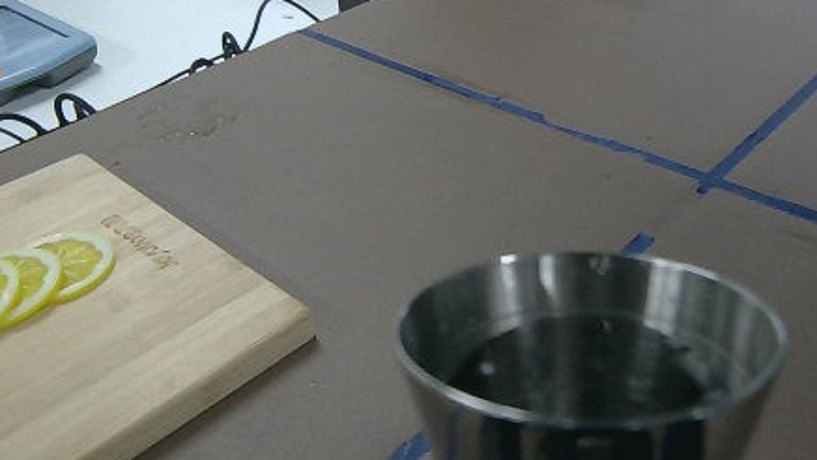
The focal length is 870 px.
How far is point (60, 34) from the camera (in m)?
0.958
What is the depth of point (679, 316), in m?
0.127
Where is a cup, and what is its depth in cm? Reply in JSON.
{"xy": [589, 388], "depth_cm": 13.0}
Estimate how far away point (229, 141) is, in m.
0.595
